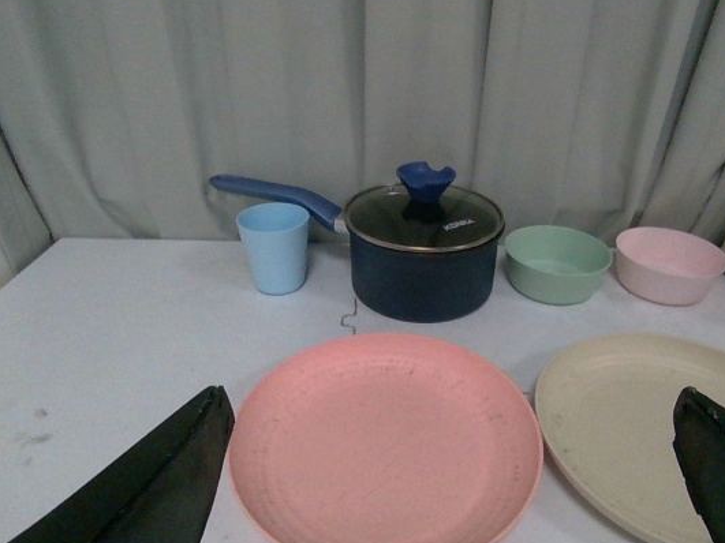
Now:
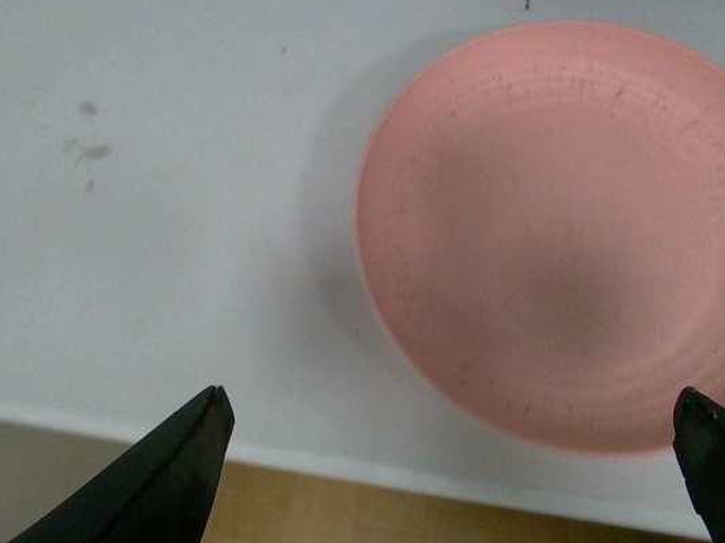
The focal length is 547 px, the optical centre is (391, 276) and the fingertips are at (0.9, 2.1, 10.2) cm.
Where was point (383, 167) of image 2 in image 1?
[253, 421]
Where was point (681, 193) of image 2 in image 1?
[457, 421]
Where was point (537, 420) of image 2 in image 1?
out of view
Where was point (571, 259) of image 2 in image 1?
[385, 467]
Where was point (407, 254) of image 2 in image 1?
[268, 476]
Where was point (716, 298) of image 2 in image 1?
[489, 480]
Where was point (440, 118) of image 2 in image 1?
[294, 394]
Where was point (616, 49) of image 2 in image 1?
[402, 346]
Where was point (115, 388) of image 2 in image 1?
out of view
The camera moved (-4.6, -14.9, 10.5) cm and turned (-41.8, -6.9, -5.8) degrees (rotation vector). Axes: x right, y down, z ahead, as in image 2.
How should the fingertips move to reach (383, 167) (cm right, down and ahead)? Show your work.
In image 1: (253, 421)
Lens distortion: small
Corrected for the turn = (253, 421) rotated by (41.8, 6.9, 5.8) degrees = (322, -14)
Parallax in y = -14 − 167 = -181 px
Pixels from centre = -14 − 276 = -290 px
Depth = (focal length × move down − pixels from centre × move ahead) / parallax = (547 × (-14.9) − (-290) × 10.5) / (-181) = (-8150.3 − (-3045)) / (-181) = -5105.3 / (-181) = 28.2 cm
Right of the camera = (x − centre x) × depth / focal length = (383 − 391) × 28.2 / 547 = -0.4 cm
Down from the camera = (y − centre y) × depth / focal length = (167 − 276) × 28.2 / 547 = -5.6 cm
From the fingertips = (right, down, depth) − fingertips = (-0.4, -5.6, 28.2) − (0.9, 2.1, 10.2) = (-1.3, -7.7, 18.0) cm
Would the fingertips close on that exact spot? no
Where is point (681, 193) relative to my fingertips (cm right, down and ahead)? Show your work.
In image 1: (457, 421)
Lens distortion: small
Corrected for the turn = (457, 421) rotated by (41.8, 6.9, 5.8) degrees = (542, 8)
Parallax in y = 8 − 193 = -185 px
Pixels from centre = 8 − 276 = -268 px
Depth = (focal length × move down − pixels from centre × move ahead) / parallax = (547 × (-14.9) − (-268) × 10.5) / (-185) = (-8150.3 − (-2814)) / (-185) = -5336.3 / (-185) = 28.8 cm
Right of the camera ≈ 15.4 cm
Down from the camera ≈ -4.5 cm
From the fingertips = (right, down, depth) − fingertips = (15.4, -4.5, 28.8) − (0.9, 2.1, 10.2) = (14.5, -6.6, 18.6) cm
Would the fingertips close on that exact spot? no
